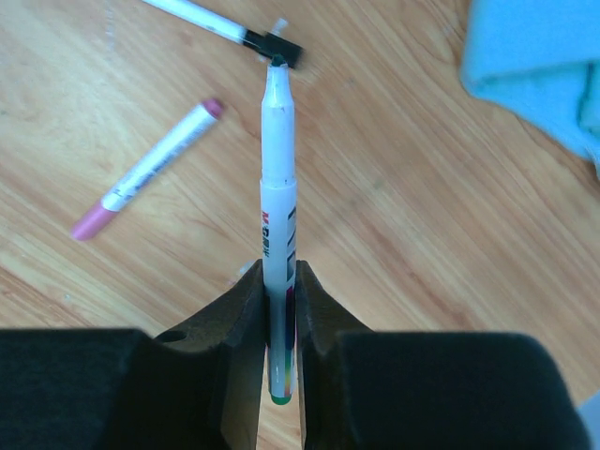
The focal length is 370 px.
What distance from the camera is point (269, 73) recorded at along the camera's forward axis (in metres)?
0.084

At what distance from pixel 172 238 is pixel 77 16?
13.6 cm

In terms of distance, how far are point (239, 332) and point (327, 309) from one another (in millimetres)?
25

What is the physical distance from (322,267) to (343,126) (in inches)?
3.76

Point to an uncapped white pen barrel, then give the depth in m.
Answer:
(278, 169), 0.092 m

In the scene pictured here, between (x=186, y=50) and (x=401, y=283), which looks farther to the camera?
(x=401, y=283)

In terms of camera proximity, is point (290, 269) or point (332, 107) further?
point (332, 107)

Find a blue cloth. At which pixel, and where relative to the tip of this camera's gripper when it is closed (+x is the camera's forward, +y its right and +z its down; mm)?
[534,48], offset (41, 132, -111)

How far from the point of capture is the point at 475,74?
199 millimetres

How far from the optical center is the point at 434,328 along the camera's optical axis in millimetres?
274

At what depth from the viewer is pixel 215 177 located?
229 mm

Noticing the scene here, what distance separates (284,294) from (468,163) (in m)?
0.177

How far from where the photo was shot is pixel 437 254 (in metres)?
0.254

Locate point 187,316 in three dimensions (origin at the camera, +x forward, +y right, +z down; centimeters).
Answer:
(25.9, -7.8, 6.7)

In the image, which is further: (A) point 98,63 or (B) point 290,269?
(A) point 98,63

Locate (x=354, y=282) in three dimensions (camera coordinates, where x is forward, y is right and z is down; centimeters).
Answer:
(25.8, 4.1, 4.2)

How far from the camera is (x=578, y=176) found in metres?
0.242

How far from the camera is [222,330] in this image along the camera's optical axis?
0.260 feet

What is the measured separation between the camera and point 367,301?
0.864 ft

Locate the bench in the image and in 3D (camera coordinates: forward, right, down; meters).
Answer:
(422, 235), at (0.249, 0.086, 0.009)

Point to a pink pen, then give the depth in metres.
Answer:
(151, 169), 0.215 metres
